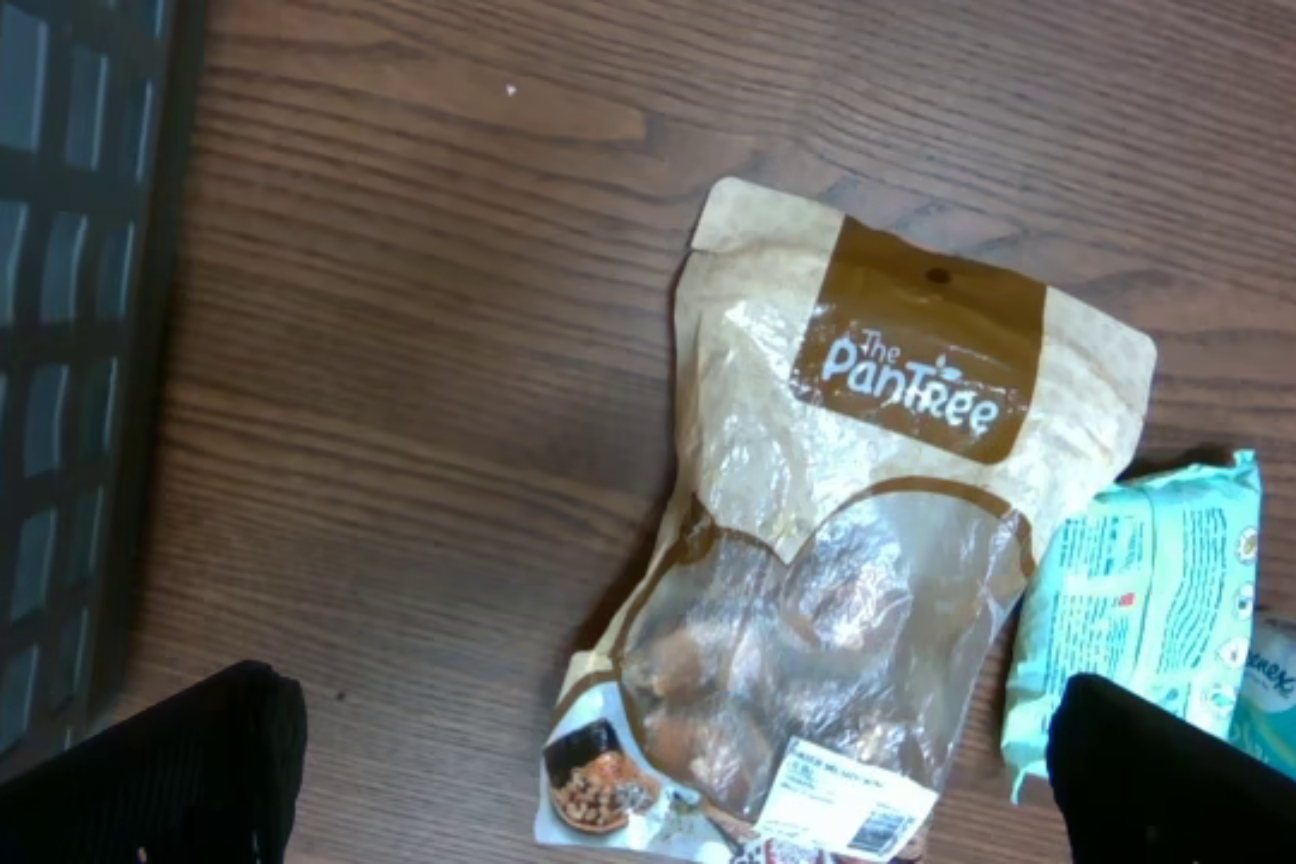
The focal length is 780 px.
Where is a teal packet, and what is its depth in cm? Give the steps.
Position in the image: (1141, 589)
Opposite edges: (1023, 615), (1248, 637)
Size in the image = √((1248 - 1023)² + (637 - 615)²) = 226 px
Physical size ≈ 7.6 cm
Depth = focal length × physical size / size in the image = 780 × 7.6 / 226 = 26.2 cm
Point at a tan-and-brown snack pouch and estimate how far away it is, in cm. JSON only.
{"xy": [913, 394], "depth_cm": 23.2}
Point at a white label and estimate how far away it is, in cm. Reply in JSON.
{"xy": [843, 807], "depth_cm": 24.9}
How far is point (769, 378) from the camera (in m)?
0.236
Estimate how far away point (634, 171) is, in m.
0.252
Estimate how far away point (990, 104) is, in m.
0.254
